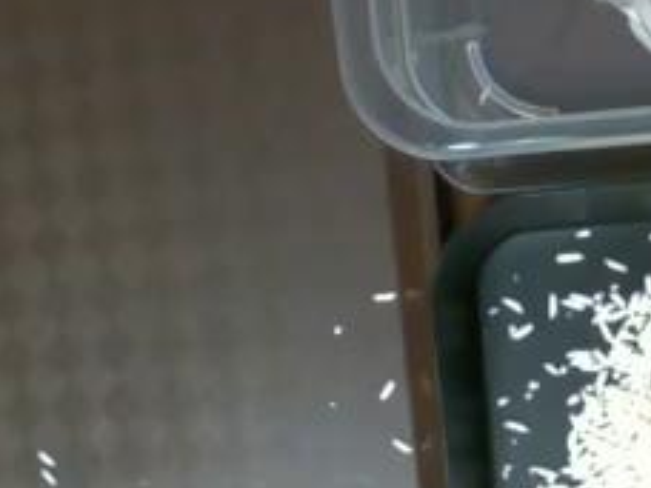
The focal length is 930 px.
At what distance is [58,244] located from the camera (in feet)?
0.955

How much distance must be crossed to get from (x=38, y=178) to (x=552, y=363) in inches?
6.54

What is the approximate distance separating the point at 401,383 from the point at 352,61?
4.88 inches

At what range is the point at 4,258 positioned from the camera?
0.968 ft

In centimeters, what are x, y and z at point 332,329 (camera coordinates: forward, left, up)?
(27.3, -0.2, -2.6)

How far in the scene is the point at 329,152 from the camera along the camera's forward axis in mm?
272

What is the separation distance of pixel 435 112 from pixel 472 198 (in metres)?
0.088

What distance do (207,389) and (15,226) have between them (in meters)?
0.081

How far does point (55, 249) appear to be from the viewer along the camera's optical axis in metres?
0.291

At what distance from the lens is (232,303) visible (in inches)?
11.00

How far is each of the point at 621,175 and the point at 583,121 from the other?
0.095 meters

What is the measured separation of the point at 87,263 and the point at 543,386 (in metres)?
0.143

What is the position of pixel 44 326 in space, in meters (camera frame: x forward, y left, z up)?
(0.292, 0.090, -0.027)

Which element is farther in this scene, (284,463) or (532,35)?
(284,463)

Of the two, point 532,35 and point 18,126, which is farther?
point 18,126

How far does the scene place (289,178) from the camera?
275mm

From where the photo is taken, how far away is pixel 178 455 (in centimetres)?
28.4

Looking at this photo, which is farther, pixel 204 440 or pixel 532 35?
pixel 204 440

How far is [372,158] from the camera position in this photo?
0.885ft

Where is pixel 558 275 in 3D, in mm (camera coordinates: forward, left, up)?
(260, -65, -9)

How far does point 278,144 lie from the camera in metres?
0.276
